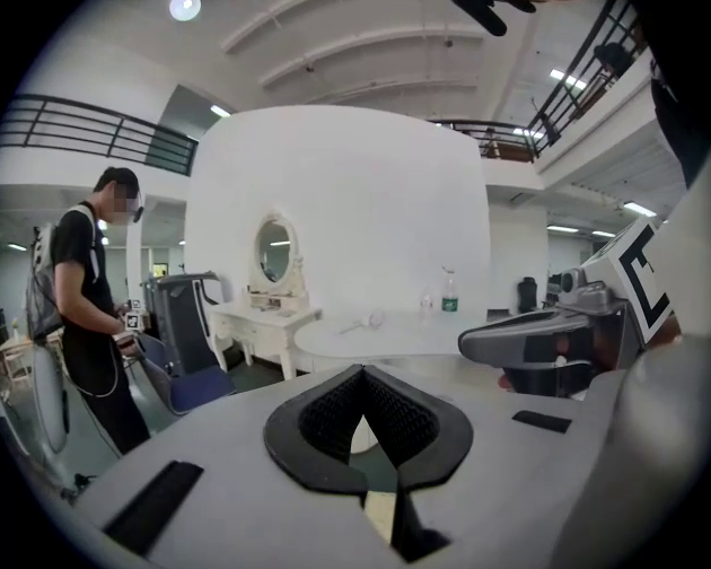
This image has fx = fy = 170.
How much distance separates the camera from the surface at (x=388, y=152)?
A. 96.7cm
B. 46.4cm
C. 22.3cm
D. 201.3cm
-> A
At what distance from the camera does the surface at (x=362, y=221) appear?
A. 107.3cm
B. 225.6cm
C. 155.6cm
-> A
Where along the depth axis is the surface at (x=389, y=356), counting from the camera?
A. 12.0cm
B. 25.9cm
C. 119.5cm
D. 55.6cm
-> D
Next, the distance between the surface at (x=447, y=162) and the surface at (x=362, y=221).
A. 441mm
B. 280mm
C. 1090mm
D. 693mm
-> D
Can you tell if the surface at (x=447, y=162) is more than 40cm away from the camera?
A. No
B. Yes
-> B
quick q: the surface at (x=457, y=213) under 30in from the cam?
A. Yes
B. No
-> B
